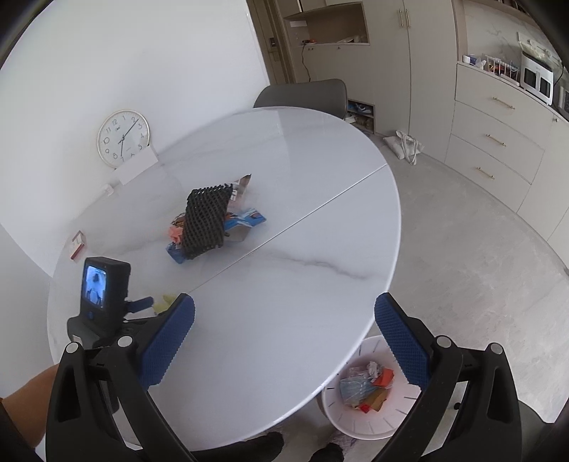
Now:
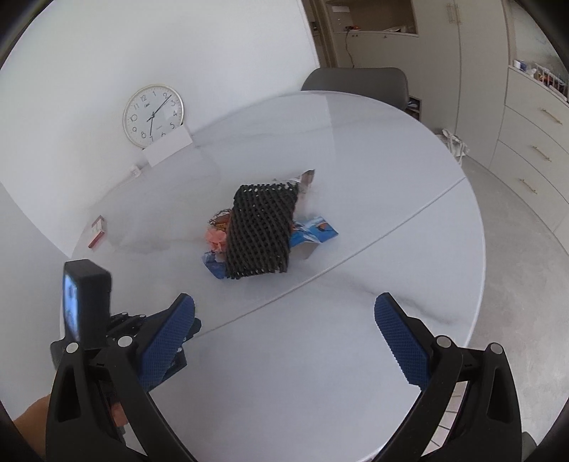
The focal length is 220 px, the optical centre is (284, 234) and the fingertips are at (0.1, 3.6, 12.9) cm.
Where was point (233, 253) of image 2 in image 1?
[186, 238]
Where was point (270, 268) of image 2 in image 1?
[210, 244]
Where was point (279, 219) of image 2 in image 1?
[216, 209]
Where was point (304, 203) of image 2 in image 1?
[242, 200]
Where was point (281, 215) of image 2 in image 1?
[218, 207]
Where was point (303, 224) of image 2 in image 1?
[240, 215]
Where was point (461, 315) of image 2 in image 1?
[376, 271]
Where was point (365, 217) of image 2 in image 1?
[290, 205]
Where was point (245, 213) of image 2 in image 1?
[195, 209]
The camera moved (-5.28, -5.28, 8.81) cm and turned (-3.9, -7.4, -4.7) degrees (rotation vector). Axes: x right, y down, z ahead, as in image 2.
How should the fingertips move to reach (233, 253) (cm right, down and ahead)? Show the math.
Same point in image 1: (186, 238)
Lens distortion: small
Without the rotation = (186, 238) rotated by (3.9, 7.4, 4.7) degrees = (219, 217)
Parallax in y = 217 - 253 = -36 px
Pixels from centre = 217 - 234 = -17 px
Depth = (focal length · move down - pixels from centre · move ahead) / parallax = (220 · (-5.28) - (-17) · 8.81) / (-36) = (-1161.6 - (-149.77)) / (-36) = -1011.83 / (-36) = 28.1 cm
Right of the camera = (x - centre x) · depth / focal length = (233 - 284) · 28.1 / 220 = -6.5 cm
Down from the camera = (y - centre y) · depth / focal length = (253 - 234) · 28.1 / 220 = 2.4 cm
Offset = (right, down, depth) - fingertips = (-6.5, 2.4, 28.1) - (0.1, 3.6, 12.9) = (-6.6, -1.2, 15.2) cm
Between the fingers? no
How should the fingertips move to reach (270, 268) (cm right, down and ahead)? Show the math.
Same point in image 1: (210, 244)
Lens distortion: small
Without the rotation = (210, 244) rotated by (3.9, 7.4, 4.7) degrees = (241, 224)
Parallax in y = 224 - 268 = -44 px
Pixels from centre = 224 - 234 = -10 px
Depth = (focal length · move down - pixels from centre · move ahead) / parallax = (220 · (-5.28) - (-10) · 8.81) / (-44) = (-1161.6 - (-88.1)) / (-44) = -1073.5 / (-44) = 24.4 cm
Right of the camera ≈ -1.6 cm
Down from the camera ≈ 3.9 cm
Offset = (right, down, depth) - fingertips = (-1.6, 3.9, 24.4) - (0.1, 3.6, 12.9) = (-1.7, 0.3, 11.5) cm
Between the fingers? no
